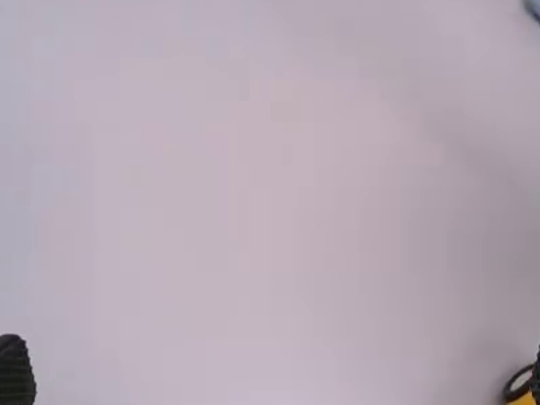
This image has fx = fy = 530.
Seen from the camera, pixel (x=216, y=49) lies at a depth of 14 inches.
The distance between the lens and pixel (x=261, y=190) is 12 inches.
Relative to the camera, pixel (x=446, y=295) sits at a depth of 12 inches.
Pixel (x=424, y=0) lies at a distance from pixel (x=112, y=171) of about 14 inches.
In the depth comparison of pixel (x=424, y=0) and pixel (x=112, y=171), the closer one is pixel (x=112, y=171).
